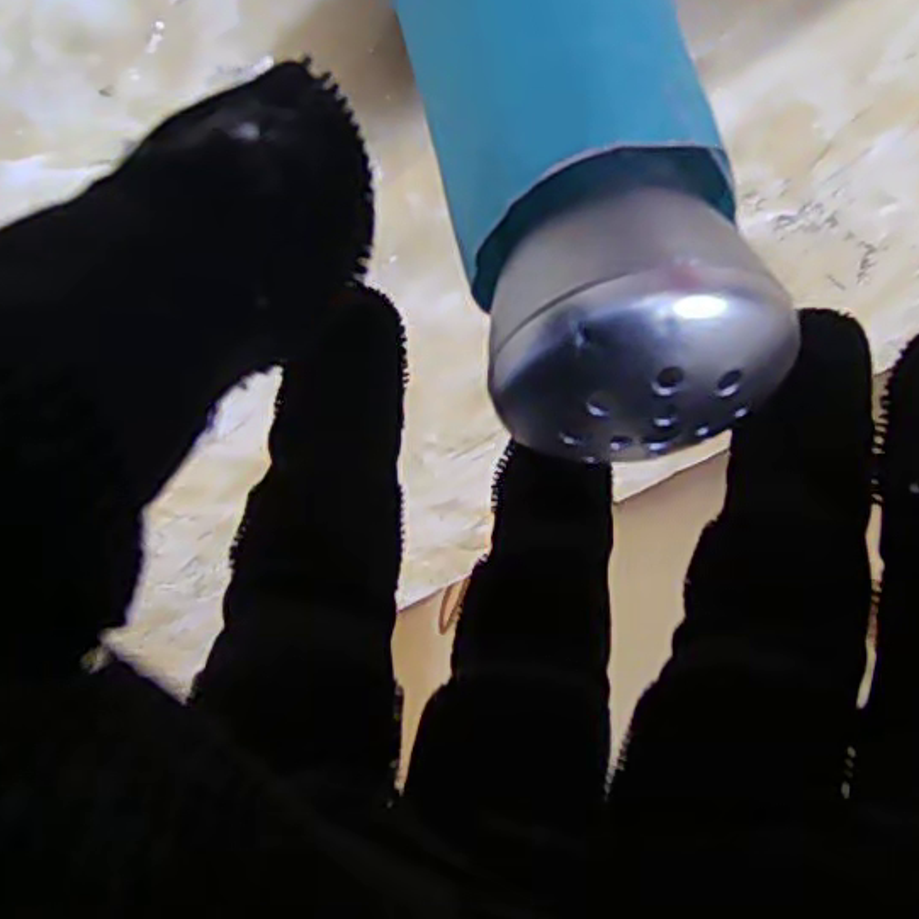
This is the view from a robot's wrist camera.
For the perforated silver cap, is its width over 2 centimetres? True or false? Answer: True
